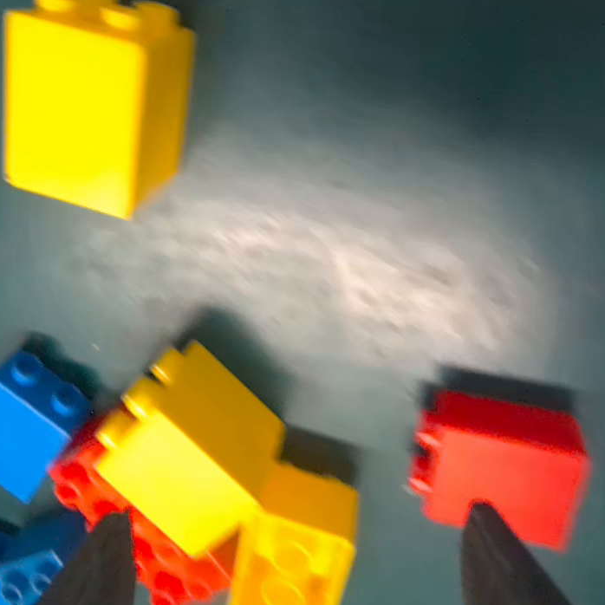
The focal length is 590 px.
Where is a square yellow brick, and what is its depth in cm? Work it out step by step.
Position in the image: (197, 438)
Endpoints: (129, 390), (255, 509)
Size in the image = sqrt((255 - 129)**2 + (509 - 390)**2) = 173 px
Physical size ~ 4.7 cm
Distance from the camera = focal length * physical size / size in the image = 590 * 4.7 / 173 = 16.0 cm
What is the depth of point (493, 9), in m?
0.135
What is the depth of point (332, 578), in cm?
17.8
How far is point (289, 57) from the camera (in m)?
0.148
